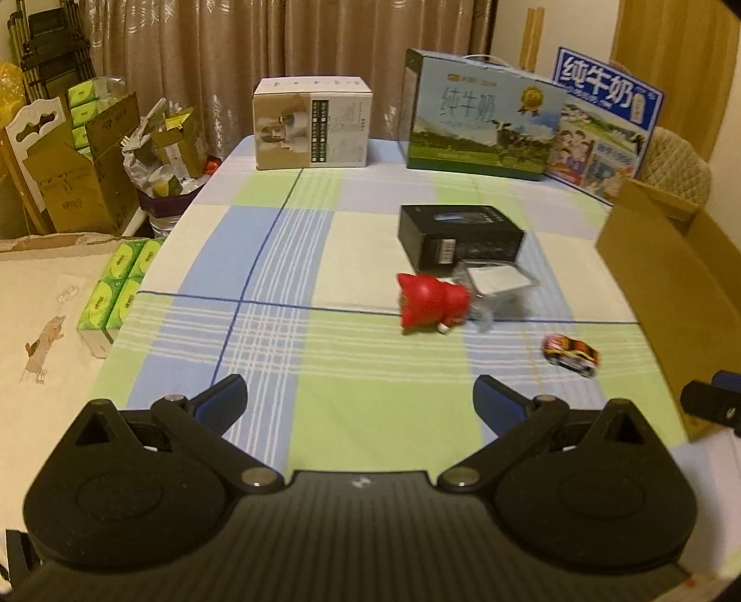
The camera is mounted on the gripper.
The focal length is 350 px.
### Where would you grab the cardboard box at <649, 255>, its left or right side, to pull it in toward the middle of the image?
left

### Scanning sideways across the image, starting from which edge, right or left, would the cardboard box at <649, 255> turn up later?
left

